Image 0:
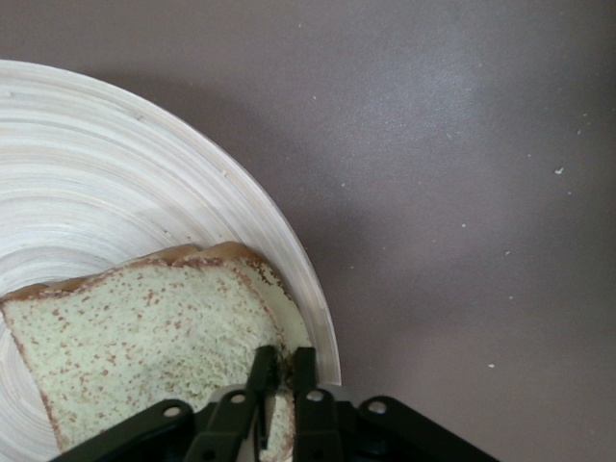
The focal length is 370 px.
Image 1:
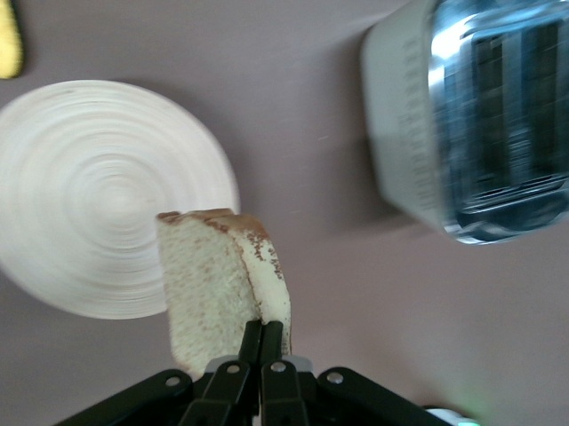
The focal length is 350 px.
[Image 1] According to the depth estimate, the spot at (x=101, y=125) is 412 mm from the camera.
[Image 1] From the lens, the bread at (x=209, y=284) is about 171 mm away.
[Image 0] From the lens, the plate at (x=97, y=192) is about 182 mm away.
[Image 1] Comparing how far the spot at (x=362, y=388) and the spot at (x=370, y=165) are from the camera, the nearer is the spot at (x=362, y=388).
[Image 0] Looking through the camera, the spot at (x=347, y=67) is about 186 mm away.
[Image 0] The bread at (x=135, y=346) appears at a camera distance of 170 mm.
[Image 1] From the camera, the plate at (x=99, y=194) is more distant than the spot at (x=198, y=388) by 332 mm.
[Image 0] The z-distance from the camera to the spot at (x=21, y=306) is 175 mm.
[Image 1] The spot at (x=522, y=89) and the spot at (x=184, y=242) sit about 315 mm from each other.
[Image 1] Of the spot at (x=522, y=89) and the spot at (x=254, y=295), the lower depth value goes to the spot at (x=254, y=295).
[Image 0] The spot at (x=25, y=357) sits 177 mm from the camera.
